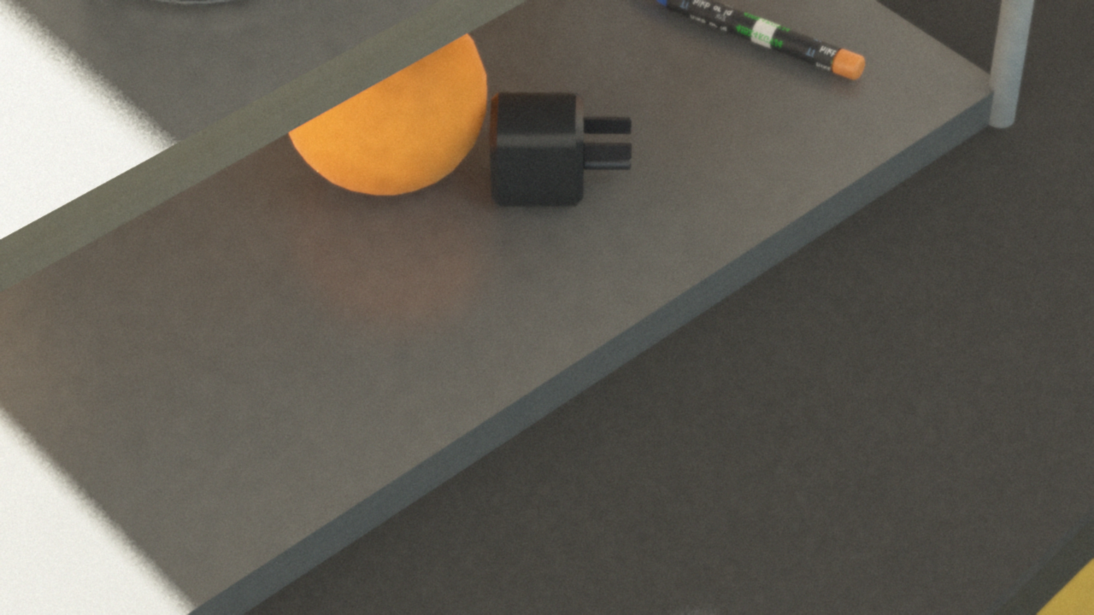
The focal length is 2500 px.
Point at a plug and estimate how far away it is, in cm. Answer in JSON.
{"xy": [549, 148], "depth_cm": 81.3}
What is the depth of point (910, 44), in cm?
89.4
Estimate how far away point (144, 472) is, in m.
0.758
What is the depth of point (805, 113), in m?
0.869
